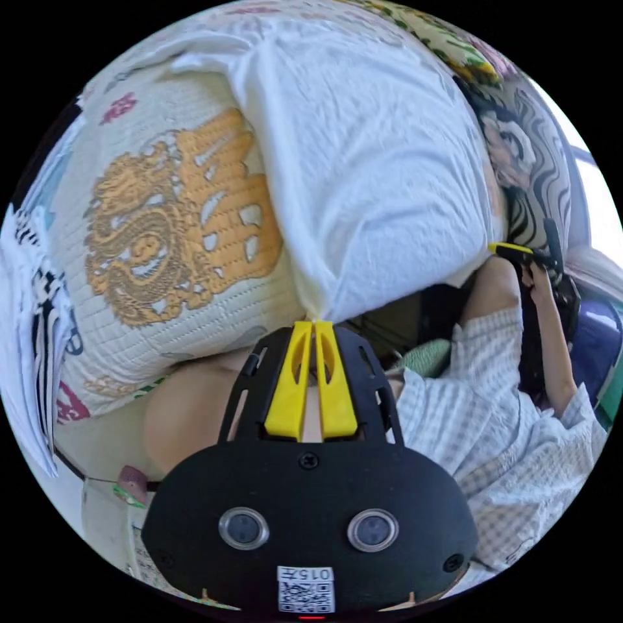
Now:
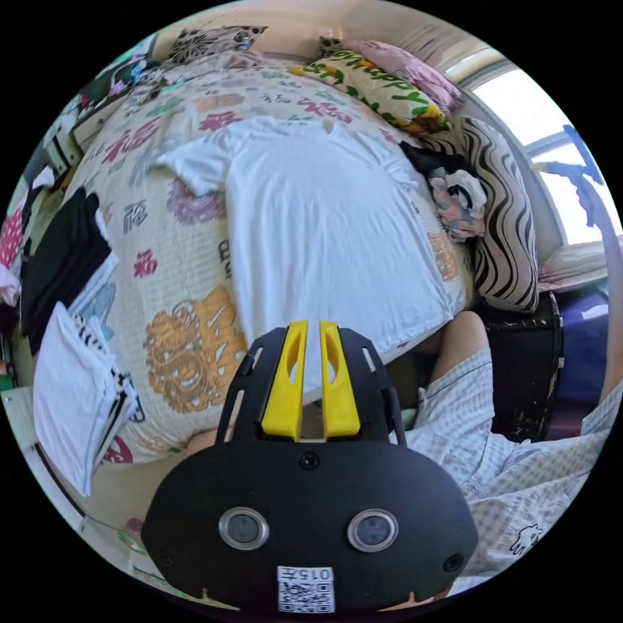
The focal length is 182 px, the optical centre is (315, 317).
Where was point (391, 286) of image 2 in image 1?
[455, 188]
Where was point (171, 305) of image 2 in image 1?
[140, 142]
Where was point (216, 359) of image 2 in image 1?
[202, 221]
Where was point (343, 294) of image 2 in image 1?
[411, 169]
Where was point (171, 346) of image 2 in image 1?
[125, 204]
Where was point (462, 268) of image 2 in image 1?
[502, 212]
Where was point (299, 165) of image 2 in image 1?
out of view
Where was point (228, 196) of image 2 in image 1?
out of view
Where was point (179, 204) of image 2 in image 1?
out of view
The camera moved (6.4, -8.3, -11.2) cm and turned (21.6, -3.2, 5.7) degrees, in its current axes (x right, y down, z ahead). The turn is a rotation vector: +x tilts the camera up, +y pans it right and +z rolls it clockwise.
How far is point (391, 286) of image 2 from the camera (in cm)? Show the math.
In image 1: (455, 188)
Lens distortion: too large to triangulate
Depth: about 37.2 cm
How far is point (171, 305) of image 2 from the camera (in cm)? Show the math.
In image 1: (140, 142)
Lens distortion: too large to triangulate
Depth: about 22.9 cm
